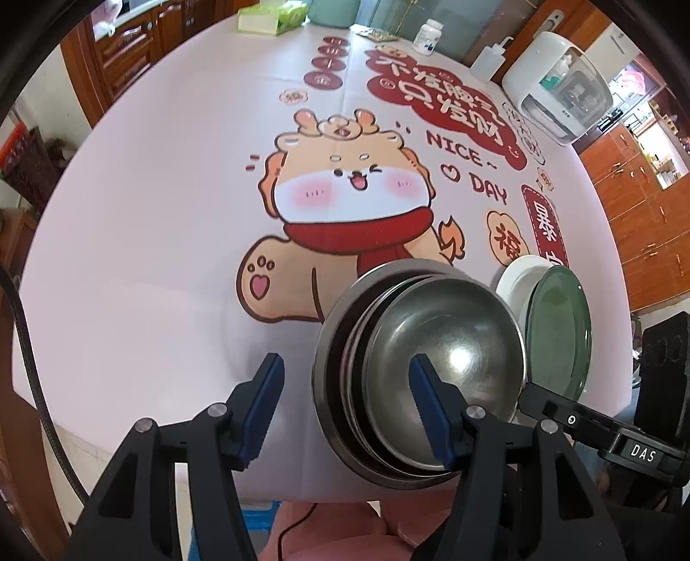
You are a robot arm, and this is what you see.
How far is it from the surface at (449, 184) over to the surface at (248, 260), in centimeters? about 23.5 centimeters
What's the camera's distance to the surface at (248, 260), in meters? about 0.194 meters
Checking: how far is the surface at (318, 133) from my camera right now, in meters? about 0.249 meters
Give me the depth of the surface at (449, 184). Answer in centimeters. about 27.5 centimeters
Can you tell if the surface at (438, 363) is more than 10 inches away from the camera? no
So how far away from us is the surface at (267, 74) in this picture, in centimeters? about 26.6 centimeters
